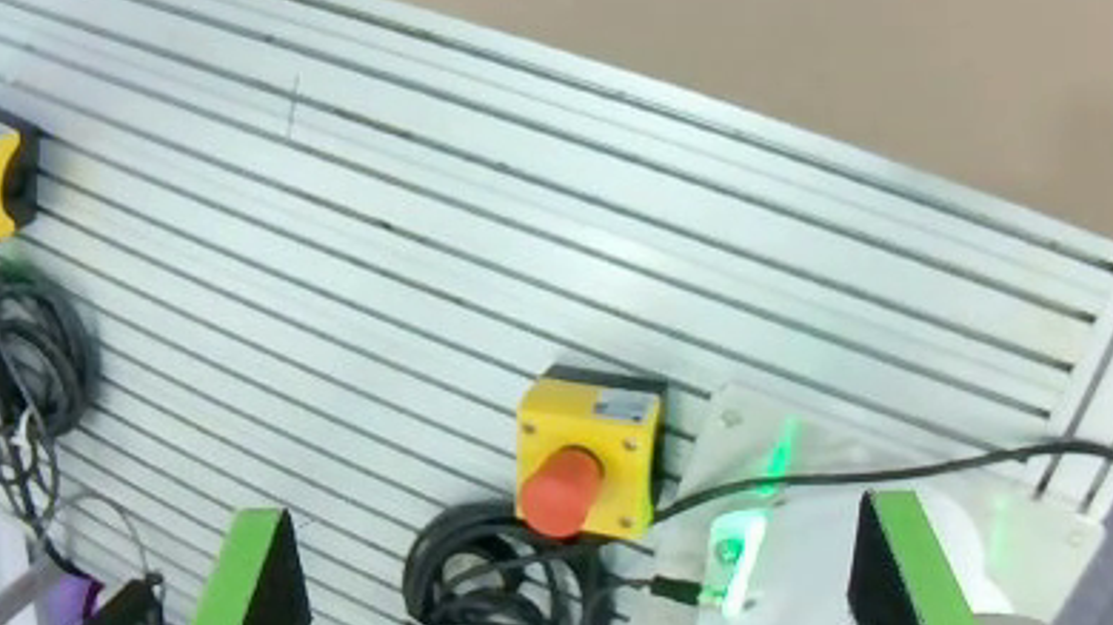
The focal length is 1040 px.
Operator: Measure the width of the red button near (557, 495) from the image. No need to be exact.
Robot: I'd say 0.04 metres.
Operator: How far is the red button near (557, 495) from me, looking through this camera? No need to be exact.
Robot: Looks like 0.52 metres.
